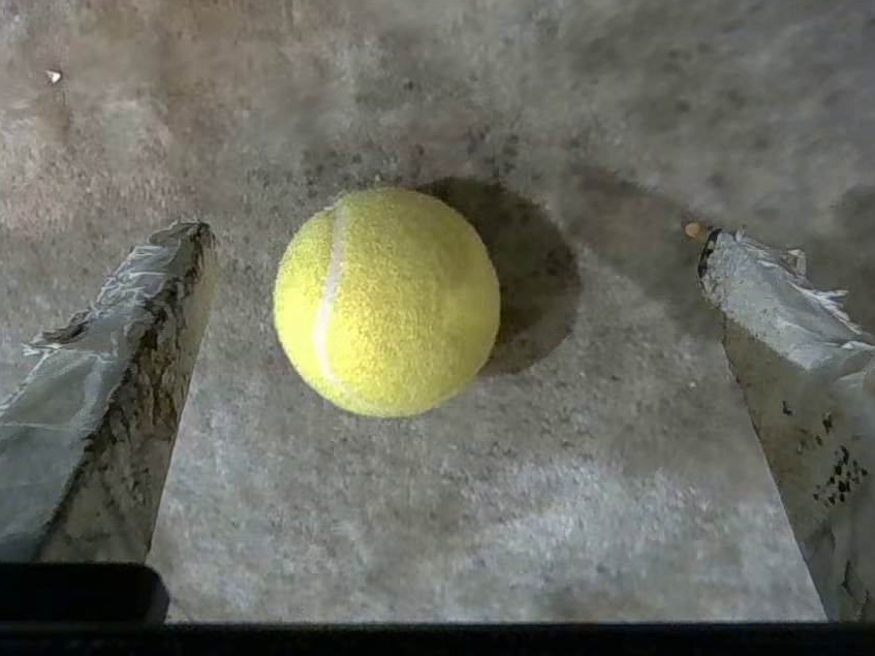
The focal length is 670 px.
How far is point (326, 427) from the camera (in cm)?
25.9
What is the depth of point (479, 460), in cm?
23.3
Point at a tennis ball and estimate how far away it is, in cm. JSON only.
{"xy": [386, 302], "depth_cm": 16.8}
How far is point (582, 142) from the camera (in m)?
0.190
